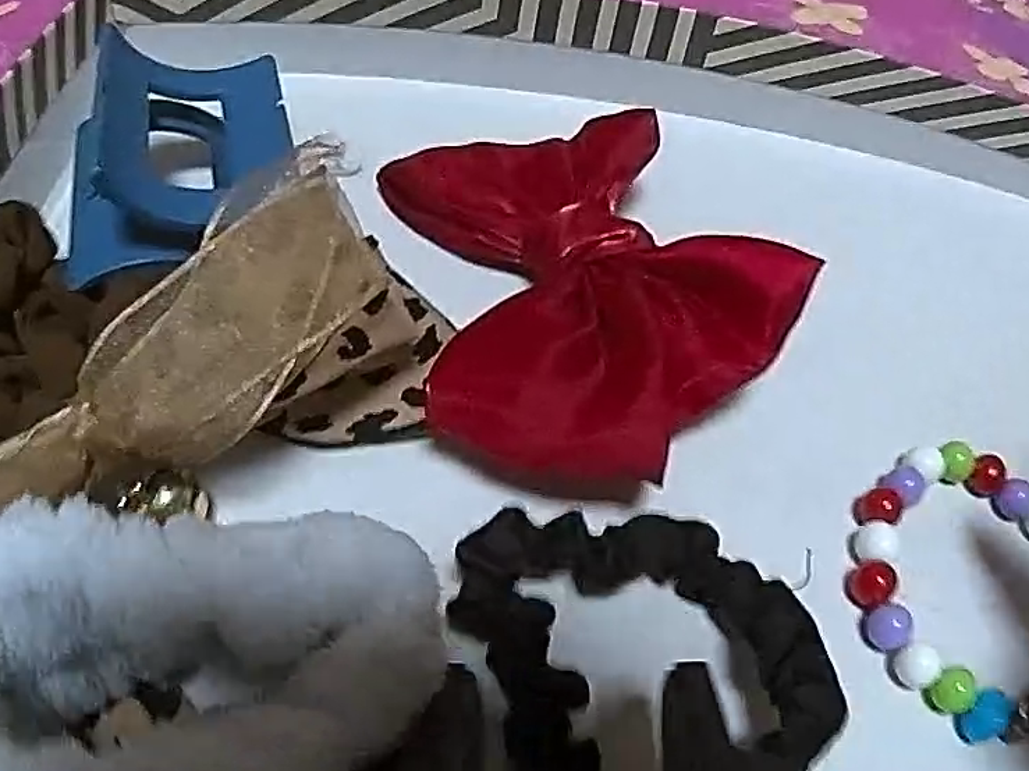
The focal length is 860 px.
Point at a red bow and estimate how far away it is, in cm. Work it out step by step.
Location: (577, 379)
Edge pixels: (460, 332), (819, 262)
Size in the image = √((819 - 460)² + (332 - 262)²) = 366 px
Actual size ≈ 7.3 cm
Distance = focal length × actual size / size in the image = 860 × 7.3 / 366 = 17.2 cm
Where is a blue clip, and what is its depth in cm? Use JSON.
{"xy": [128, 215], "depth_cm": 15.9}
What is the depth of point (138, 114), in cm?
16.0
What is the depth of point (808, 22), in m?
0.305
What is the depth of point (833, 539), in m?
0.173
